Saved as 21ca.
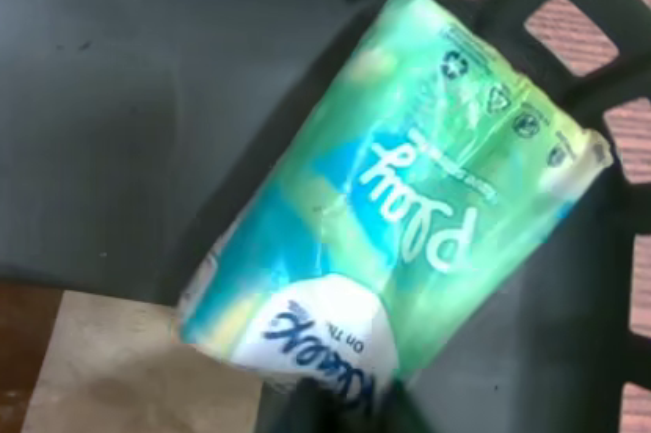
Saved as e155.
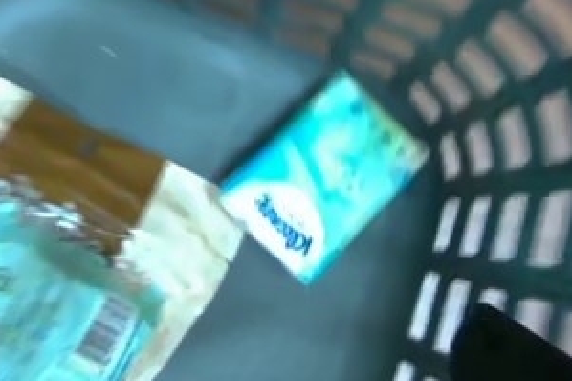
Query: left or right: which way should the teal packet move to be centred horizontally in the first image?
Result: Left.
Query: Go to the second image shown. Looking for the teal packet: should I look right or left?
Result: Left.
